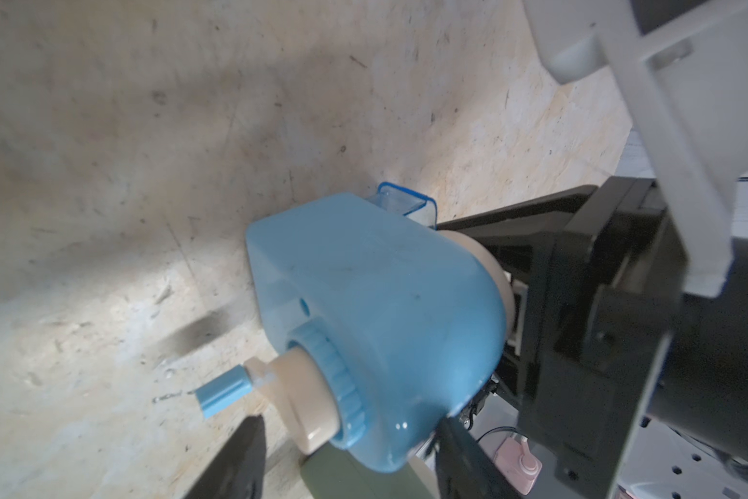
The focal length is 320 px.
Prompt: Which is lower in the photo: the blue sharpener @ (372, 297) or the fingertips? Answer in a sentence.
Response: In the photo, the fingertips appear lower than the blue sharpener @ (372, 297).

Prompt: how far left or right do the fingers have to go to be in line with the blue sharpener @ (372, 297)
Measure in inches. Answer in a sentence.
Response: That's 0.4 in right.

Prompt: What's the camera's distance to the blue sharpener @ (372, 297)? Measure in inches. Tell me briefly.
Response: Estimated at 3.5 in.

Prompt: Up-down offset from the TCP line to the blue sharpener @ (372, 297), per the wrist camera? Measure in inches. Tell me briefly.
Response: 1.3 in up relative to the gripper axis.

